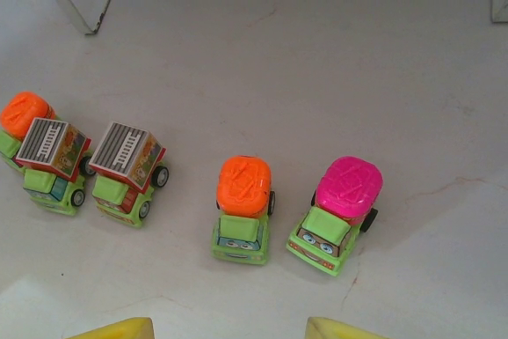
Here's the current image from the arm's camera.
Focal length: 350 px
**So in this frame, is the gripper off to the left or the right of the pink-topped truck located at [343, 211]? Return JSON.**
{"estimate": "left"}

**If the gripper's fingertips can go 0.1 m, is the orange-domed truck located at [245, 194] too far away to reach in a straight line? Return JSON.**
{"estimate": false}

**Is advancing the gripper 0.046 m too little to take its fingertips up to the pink-topped truck located at [343, 211]? Return JSON.**
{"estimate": true}

